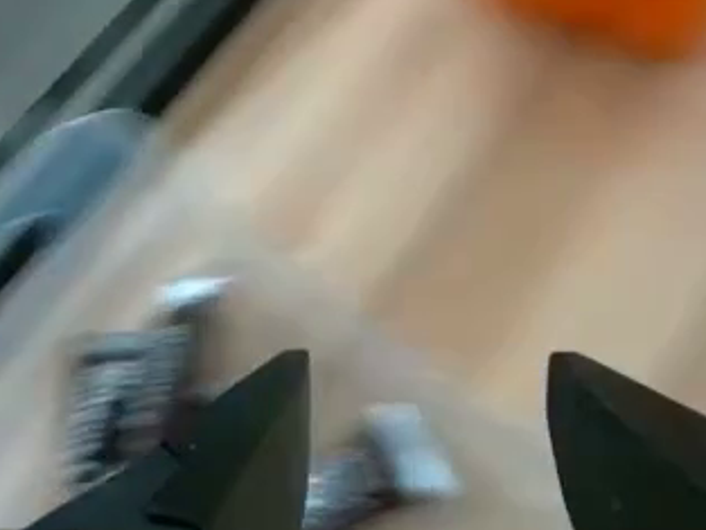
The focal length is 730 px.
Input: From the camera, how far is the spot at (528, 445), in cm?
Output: 22.9 centimeters
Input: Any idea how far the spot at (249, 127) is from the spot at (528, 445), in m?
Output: 0.173 meters
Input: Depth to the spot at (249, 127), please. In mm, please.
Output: 312 millimeters
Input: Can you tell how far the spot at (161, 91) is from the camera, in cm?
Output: 32.2 centimeters
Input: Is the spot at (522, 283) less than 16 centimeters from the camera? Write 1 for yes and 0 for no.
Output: 0
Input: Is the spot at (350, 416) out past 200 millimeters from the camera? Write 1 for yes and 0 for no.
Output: 1
